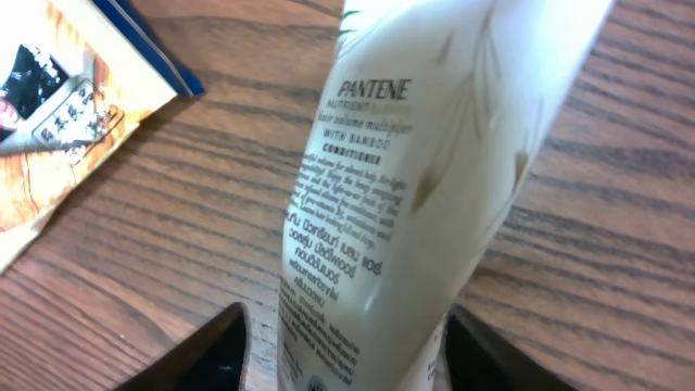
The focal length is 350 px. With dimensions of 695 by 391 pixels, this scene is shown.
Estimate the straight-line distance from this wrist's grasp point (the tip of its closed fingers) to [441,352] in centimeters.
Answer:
4.4

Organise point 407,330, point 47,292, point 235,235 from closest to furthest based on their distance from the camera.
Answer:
point 407,330
point 235,235
point 47,292

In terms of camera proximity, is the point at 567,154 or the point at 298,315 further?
the point at 567,154

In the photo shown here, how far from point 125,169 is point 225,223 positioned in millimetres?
44

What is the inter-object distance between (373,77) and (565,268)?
8.4cm

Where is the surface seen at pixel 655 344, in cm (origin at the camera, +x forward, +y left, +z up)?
(10.5, -9.3, -4.5)

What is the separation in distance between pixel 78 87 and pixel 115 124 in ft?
0.044

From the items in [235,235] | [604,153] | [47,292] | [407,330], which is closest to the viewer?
[407,330]

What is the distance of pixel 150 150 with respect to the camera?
5.03 inches

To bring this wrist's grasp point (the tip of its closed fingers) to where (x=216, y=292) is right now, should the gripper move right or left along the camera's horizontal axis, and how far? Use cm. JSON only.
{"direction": "left", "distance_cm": 4.7}

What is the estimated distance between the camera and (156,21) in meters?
0.120

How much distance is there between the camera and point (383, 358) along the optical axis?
0.066 m

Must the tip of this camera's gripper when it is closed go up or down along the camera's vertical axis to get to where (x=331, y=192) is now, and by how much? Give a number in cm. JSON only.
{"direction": "up", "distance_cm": 3.5}

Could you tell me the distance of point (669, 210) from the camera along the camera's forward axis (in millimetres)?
99

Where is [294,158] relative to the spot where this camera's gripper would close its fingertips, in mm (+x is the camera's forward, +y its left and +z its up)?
(23, 16, 47)

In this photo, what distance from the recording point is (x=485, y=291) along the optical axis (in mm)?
112

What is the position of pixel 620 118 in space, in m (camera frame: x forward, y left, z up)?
(0.098, -0.078, 0.021)

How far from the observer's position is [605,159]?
0.100 metres

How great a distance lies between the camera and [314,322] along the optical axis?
0.246ft

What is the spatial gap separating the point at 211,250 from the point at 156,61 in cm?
6.6

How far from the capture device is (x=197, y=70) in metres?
0.120

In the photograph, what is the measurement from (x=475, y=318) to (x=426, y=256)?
3.0cm

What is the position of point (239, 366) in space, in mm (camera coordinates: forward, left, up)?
(89, 27, -44)

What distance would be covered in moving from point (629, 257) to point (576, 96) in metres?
0.050

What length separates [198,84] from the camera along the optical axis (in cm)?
12.0

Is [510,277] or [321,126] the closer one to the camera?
[321,126]

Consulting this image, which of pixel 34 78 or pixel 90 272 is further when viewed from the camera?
pixel 90 272
